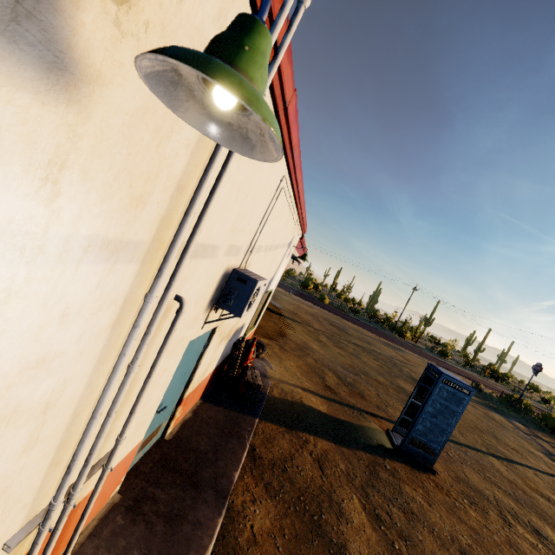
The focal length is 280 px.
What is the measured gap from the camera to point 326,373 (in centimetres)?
1207

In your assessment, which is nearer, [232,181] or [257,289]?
[232,181]

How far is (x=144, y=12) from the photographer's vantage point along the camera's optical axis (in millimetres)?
1016

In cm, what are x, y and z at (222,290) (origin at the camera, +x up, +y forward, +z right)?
(-17, 375, -74)

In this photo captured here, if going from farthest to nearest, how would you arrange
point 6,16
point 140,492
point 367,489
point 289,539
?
1. point 367,489
2. point 289,539
3. point 140,492
4. point 6,16

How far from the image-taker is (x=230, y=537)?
3732 mm

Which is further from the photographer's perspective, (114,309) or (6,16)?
(114,309)

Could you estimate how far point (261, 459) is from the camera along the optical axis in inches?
211

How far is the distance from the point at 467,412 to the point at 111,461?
20.2 m

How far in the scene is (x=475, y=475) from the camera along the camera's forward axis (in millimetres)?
9109

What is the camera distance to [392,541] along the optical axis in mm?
4945

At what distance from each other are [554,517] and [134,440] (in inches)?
521

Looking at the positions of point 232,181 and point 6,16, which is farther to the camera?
point 232,181

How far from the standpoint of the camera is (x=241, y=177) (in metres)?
2.56

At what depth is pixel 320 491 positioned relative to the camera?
527 centimetres

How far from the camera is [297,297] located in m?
31.7

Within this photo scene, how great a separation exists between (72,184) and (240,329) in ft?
20.7

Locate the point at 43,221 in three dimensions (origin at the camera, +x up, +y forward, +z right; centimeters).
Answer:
(21, 103, -87)

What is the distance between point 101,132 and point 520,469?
17.3m

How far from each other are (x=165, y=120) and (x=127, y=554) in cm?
427

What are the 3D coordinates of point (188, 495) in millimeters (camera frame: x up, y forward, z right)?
(-3121, 3971, -1272)

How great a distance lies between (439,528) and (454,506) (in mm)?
1581

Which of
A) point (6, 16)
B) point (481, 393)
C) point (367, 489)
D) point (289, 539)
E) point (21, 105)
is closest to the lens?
point (6, 16)
